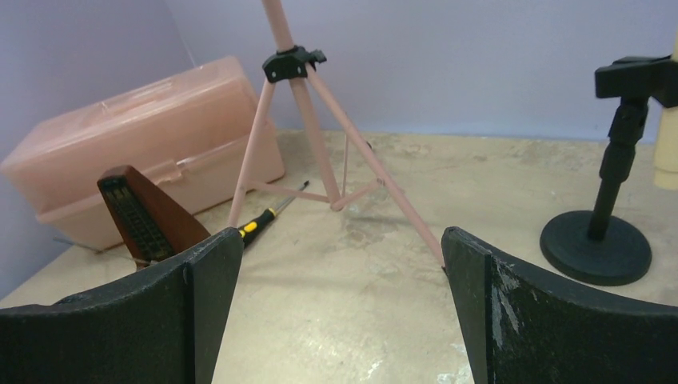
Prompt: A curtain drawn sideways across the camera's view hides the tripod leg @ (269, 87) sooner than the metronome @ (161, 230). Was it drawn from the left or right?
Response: right

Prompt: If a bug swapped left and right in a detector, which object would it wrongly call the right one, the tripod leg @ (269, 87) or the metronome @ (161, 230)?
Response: the metronome

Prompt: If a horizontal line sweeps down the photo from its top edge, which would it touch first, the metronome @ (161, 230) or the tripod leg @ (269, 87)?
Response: the tripod leg

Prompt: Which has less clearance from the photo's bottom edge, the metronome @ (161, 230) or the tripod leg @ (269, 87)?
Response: the metronome

